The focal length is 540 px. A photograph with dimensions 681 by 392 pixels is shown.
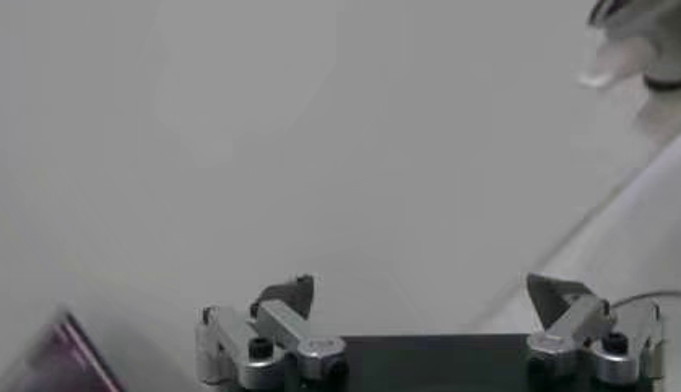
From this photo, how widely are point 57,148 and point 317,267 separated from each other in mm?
421

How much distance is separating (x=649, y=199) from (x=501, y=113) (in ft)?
0.688

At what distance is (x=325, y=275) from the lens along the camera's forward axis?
0.788 m

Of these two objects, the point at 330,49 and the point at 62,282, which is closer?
the point at 330,49

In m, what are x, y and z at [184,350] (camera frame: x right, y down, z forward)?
(-0.236, 0.234, 0.860)

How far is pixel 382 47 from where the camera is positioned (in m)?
0.698

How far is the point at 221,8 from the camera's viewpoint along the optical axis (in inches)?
28.56

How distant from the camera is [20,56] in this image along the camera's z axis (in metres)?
0.793

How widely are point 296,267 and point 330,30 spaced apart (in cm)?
33.9

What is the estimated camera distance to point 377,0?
685 millimetres

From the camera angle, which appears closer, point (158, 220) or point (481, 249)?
point (481, 249)

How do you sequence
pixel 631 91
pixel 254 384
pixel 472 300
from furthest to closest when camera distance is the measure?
pixel 472 300 → pixel 631 91 → pixel 254 384

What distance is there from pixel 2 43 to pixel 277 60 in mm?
401

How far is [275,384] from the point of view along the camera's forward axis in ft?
0.526

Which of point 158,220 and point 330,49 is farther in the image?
point 158,220

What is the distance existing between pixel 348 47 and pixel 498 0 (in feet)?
0.672

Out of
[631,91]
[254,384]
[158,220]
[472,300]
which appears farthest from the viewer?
[158,220]

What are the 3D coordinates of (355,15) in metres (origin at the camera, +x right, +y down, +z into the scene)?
(0.020, -0.239, 0.695)

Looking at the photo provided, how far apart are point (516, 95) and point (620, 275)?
10.42 inches

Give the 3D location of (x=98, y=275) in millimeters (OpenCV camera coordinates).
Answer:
(-366, 119, 861)

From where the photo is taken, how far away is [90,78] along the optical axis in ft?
2.575

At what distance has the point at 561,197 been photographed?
2.292 ft

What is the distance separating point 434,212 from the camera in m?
0.736
